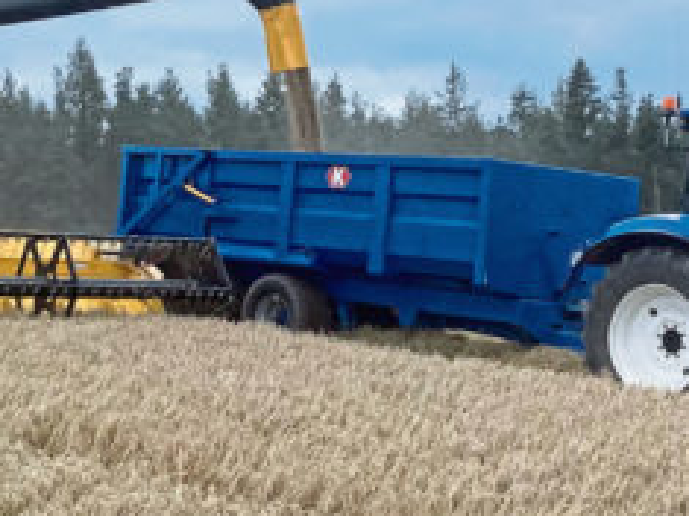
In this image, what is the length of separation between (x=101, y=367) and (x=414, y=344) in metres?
4.59

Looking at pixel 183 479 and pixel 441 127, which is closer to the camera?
pixel 183 479

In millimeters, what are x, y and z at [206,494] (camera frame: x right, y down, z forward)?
(-434, 739, 4331)

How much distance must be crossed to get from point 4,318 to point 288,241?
118 inches

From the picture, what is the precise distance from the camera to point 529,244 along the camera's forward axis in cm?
974

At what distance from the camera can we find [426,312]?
1050 cm

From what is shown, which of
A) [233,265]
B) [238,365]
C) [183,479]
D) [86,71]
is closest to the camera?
[183,479]

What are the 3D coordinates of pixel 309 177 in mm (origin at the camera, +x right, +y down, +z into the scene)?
(-280, -634, 10826)

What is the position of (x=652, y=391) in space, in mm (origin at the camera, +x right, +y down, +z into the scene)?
(1602, 694, 7361)

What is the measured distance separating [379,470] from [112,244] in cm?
599

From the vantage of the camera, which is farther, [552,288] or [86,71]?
[86,71]

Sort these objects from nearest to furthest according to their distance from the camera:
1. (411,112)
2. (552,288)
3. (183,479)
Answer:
(183,479), (552,288), (411,112)

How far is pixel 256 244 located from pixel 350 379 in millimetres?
4527

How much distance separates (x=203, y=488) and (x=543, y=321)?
540cm

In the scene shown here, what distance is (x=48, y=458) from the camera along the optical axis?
441 cm

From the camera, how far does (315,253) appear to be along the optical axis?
10764mm

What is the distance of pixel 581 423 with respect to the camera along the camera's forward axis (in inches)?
232

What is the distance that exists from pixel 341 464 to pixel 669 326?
4.14 meters

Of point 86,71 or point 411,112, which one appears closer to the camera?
point 86,71

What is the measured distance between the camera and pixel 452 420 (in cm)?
567

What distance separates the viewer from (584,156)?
47373 millimetres

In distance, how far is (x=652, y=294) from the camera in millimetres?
8318

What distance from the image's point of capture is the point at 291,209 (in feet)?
35.7
